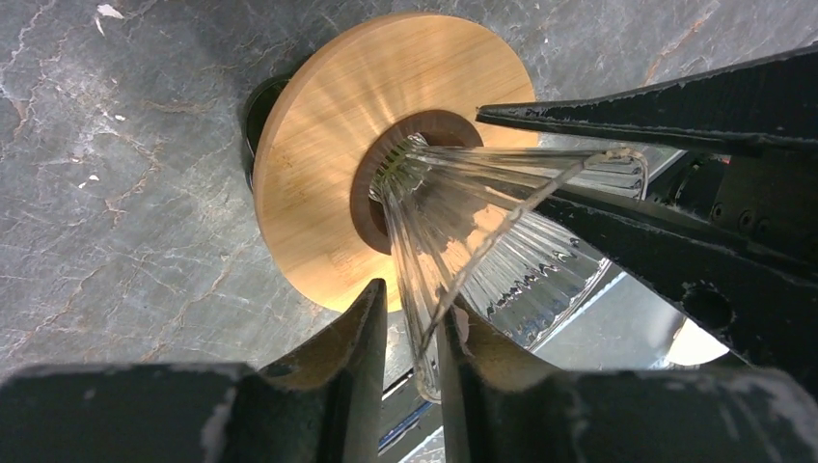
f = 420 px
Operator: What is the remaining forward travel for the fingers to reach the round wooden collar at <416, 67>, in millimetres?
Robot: 40 mm more.
